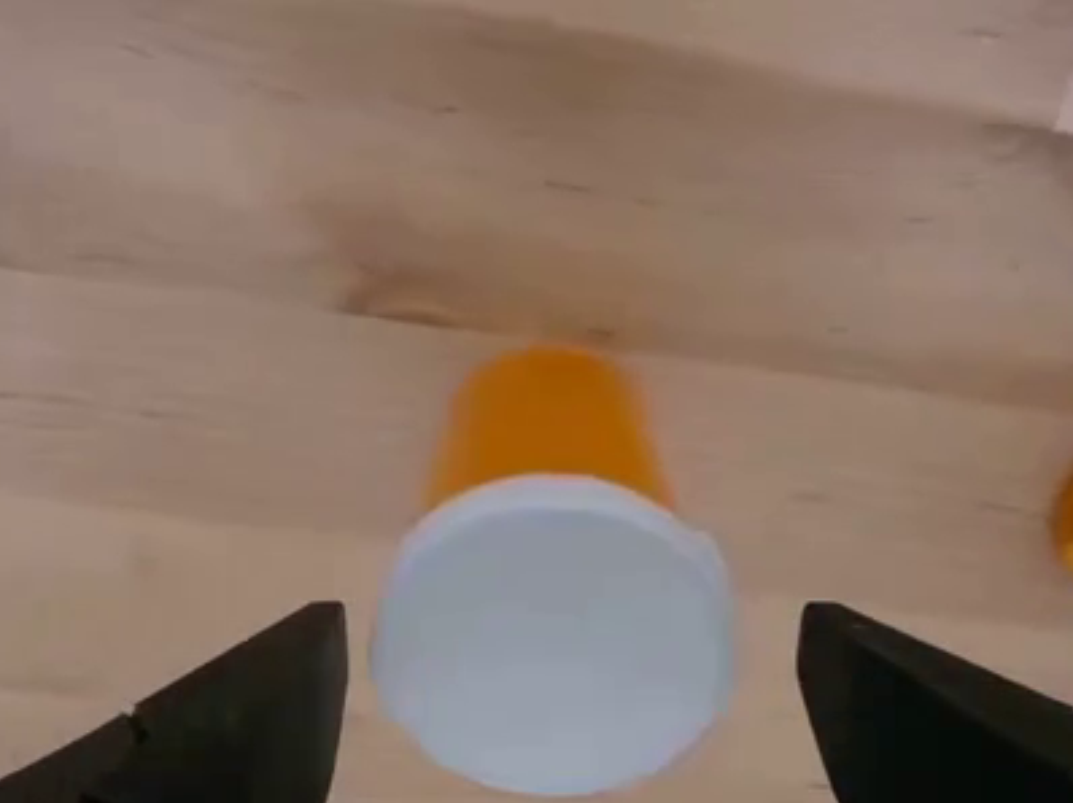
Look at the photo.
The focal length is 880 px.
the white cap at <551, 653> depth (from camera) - 10.5 cm
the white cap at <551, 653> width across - 4.2 cm
